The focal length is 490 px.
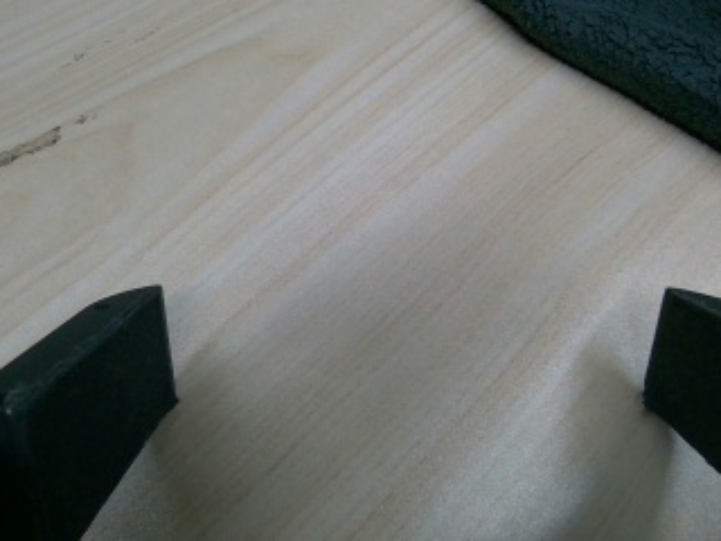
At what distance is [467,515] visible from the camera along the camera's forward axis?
0.290ft

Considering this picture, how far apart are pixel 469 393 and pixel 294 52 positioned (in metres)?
0.107

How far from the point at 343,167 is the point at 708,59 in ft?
0.329

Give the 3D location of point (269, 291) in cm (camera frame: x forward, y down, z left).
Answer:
(10.9, 0.5, 2.0)

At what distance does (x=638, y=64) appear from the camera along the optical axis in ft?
0.423

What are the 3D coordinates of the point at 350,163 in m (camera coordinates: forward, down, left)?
(0.124, -0.027, 0.003)

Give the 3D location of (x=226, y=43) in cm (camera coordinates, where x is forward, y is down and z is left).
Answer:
(14.5, -6.7, 4.0)

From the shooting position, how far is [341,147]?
0.127 meters

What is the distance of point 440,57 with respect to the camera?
0.141 m

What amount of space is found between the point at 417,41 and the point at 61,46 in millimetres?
106

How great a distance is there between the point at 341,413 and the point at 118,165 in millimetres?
85

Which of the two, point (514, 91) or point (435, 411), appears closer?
point (435, 411)

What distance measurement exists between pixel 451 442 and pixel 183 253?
7.2 centimetres

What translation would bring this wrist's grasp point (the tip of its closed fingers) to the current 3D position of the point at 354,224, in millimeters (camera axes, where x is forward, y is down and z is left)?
(3, -19, 12)

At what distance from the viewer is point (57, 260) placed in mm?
113

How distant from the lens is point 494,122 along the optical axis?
0.130m

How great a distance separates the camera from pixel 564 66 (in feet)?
0.457

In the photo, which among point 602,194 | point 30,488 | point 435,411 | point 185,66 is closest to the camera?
point 30,488

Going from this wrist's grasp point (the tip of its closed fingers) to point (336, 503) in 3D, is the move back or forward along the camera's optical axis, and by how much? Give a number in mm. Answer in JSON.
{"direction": "back", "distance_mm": 24}

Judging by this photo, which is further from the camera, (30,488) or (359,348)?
(359,348)

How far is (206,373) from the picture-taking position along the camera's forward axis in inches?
3.97

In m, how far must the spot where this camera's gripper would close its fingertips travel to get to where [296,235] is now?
0.030

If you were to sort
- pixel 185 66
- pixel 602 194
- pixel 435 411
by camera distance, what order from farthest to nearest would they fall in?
pixel 185 66, pixel 602 194, pixel 435 411

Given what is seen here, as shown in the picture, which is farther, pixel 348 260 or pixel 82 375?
pixel 348 260

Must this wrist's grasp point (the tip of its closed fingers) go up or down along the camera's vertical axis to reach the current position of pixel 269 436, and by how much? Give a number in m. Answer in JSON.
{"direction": "down", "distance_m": 0.025}

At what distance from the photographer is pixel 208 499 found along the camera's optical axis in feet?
0.296

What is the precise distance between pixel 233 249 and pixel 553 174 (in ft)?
0.265
